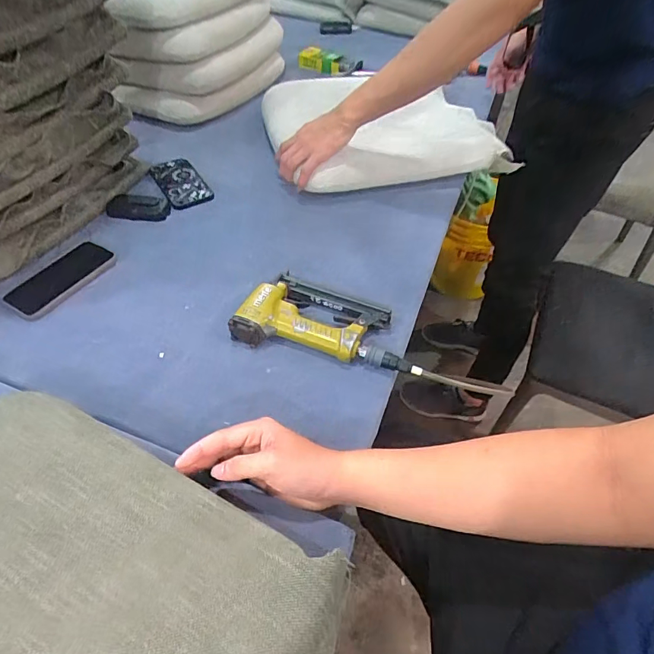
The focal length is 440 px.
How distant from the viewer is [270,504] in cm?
46.3

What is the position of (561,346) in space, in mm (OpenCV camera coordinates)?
(587, 50, 1096)

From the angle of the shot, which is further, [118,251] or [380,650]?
[380,650]

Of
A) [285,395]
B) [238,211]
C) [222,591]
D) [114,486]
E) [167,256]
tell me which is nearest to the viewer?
[222,591]

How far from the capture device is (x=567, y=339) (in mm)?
1092

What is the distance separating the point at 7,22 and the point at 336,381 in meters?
0.628

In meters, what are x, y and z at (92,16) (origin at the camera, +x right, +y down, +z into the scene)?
(-0.370, -0.491, 0.693)

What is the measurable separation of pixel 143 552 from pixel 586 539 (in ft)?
1.233

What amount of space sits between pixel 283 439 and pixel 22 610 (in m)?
0.242

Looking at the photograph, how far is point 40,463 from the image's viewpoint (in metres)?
0.421

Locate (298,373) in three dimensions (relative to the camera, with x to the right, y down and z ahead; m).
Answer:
(-0.039, 0.063, 0.588)

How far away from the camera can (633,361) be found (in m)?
1.097

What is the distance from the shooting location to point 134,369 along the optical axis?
0.588 metres

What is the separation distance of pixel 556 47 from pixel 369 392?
0.709 m

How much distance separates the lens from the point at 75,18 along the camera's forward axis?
26.39 inches

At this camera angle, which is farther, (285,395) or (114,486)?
(285,395)

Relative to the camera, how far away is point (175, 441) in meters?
0.519

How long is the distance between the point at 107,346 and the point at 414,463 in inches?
17.49

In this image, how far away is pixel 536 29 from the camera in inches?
32.08

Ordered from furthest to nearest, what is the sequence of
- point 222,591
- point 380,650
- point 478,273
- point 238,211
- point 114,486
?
1. point 478,273
2. point 380,650
3. point 238,211
4. point 114,486
5. point 222,591

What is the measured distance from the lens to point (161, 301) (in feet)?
2.215

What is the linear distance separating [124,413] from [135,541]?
0.664ft

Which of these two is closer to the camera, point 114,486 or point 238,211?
point 114,486
